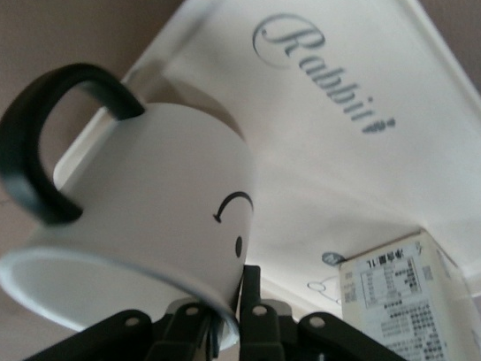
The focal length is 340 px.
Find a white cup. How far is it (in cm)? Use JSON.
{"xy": [161, 189], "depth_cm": 13.1}
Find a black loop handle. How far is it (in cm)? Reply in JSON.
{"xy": [26, 181], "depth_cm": 9.8}
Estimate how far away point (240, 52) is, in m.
0.157
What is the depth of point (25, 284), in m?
0.136
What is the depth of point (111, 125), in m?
0.151
